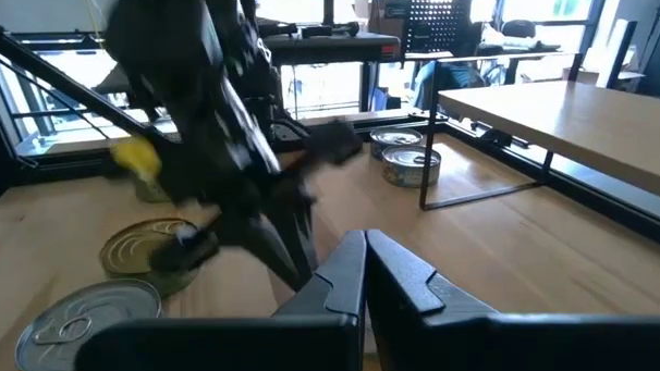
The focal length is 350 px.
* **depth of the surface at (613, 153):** 224 millimeters.
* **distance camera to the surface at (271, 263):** 249 millimeters.
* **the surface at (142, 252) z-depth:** 318 millimeters.
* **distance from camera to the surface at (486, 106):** 331 millimeters.
